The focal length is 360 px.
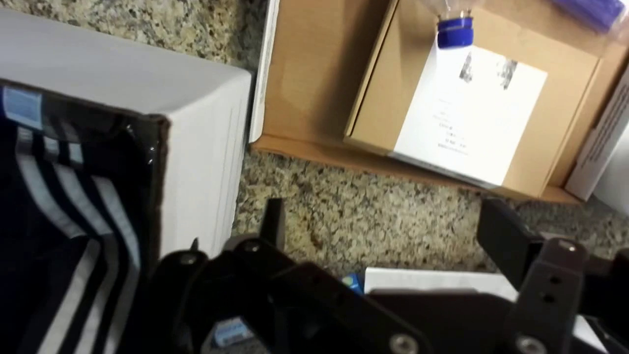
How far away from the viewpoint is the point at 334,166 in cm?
44.9

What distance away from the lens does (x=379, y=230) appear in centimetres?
48.7

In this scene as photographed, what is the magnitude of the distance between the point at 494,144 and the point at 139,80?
0.354 meters

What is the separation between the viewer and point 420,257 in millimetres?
504

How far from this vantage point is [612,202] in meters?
0.452

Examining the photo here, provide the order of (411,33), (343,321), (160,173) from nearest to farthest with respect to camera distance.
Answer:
(343,321) → (160,173) → (411,33)

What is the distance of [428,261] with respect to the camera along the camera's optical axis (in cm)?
50.6

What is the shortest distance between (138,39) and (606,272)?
16.85 inches

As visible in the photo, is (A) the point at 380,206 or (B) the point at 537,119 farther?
(A) the point at 380,206

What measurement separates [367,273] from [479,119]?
0.791 ft

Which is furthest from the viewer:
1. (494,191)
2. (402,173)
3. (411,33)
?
(494,191)

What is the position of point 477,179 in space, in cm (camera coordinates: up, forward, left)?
(-0.2, 41.2, -18.4)

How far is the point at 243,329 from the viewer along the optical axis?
0.491m

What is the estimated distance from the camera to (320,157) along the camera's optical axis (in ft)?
1.296

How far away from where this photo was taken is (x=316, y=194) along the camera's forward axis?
18.16 inches

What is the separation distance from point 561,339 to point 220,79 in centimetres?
27.8

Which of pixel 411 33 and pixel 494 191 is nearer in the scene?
pixel 411 33

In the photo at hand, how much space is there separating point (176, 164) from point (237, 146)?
18.2cm

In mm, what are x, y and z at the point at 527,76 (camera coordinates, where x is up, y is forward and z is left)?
(106, 380, -222)

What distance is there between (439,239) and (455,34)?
0.905 feet

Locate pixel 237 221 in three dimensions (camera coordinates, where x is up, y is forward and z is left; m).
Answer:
(-0.056, 0.463, 0.102)

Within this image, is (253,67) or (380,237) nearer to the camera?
(253,67)

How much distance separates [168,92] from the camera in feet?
0.669
